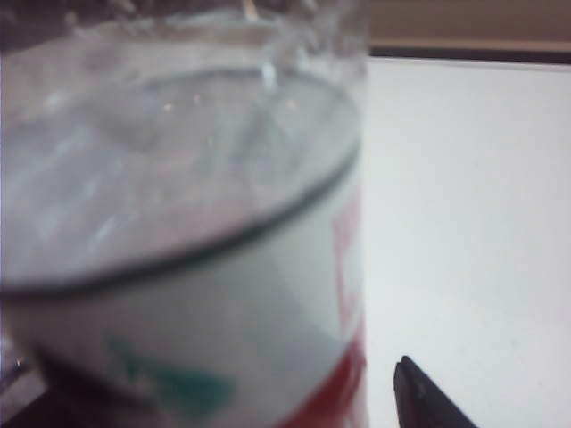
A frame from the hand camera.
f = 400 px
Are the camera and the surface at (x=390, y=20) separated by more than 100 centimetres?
nope
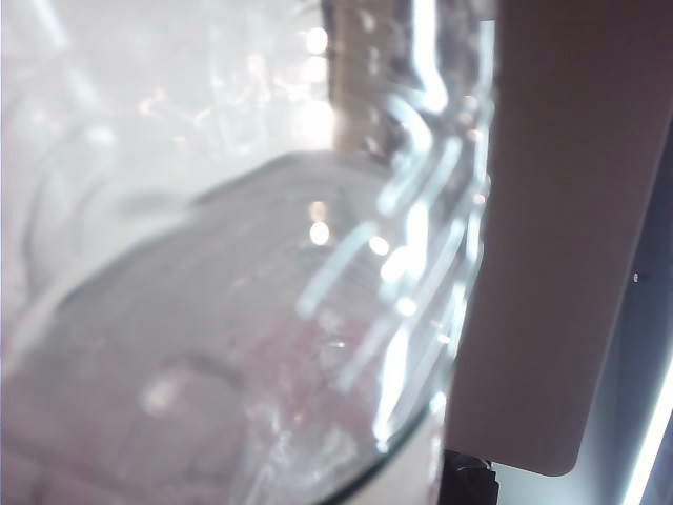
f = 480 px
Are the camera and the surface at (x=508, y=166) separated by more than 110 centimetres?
nope
